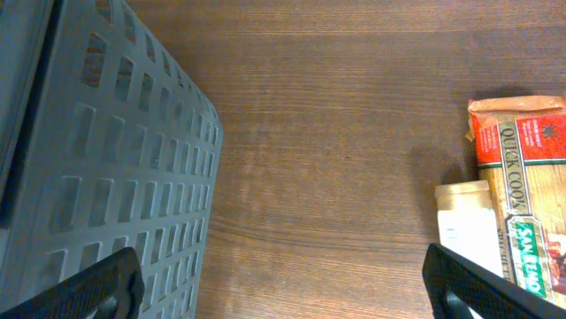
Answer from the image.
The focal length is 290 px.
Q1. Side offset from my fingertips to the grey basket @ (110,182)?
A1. Left 0.102 m.

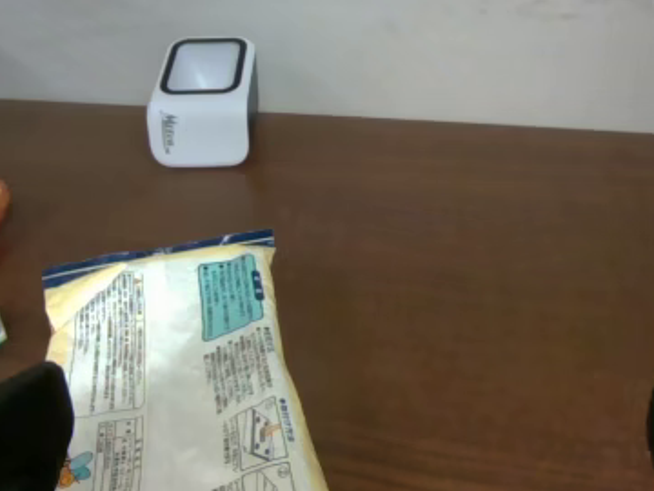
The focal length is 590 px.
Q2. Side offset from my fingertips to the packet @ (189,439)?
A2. Left 0.073 m.

